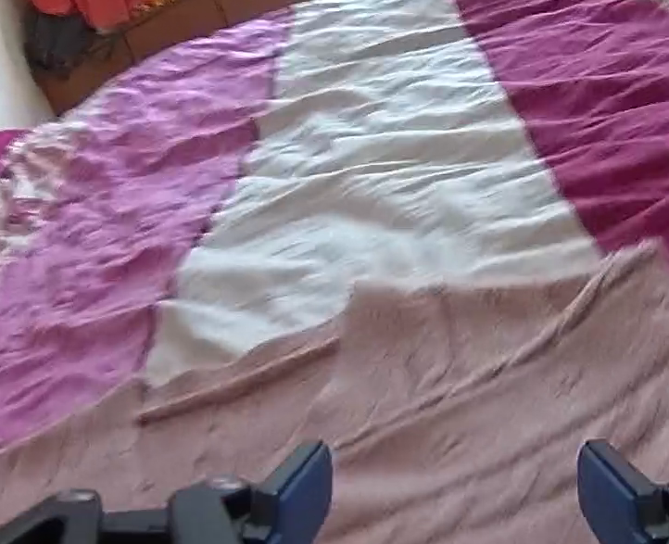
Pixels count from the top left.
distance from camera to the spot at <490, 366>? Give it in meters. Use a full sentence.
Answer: In this image, the depth of the spot at <490, 366> is roughly 0.254 metres.
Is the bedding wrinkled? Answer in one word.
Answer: Yes
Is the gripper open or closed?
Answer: The gripper is open.
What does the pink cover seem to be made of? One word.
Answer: Fabric
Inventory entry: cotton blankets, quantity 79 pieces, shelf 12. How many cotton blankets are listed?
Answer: The entry lists 79 cotton blankets.
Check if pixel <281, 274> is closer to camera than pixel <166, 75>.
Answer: yes
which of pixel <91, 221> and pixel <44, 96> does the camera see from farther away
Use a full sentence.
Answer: Depth comparison of pixel <91, 221> and pixel <44, 96>: the farther is pixel <44, 96>.
